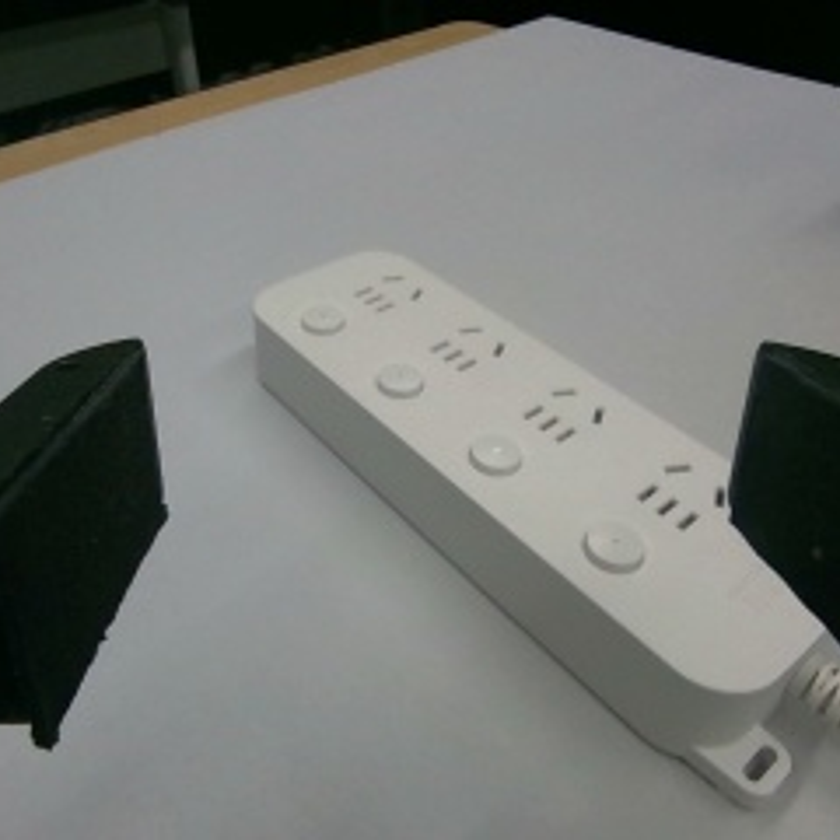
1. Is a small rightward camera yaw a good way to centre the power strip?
yes
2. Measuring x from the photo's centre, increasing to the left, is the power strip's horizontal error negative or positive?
negative
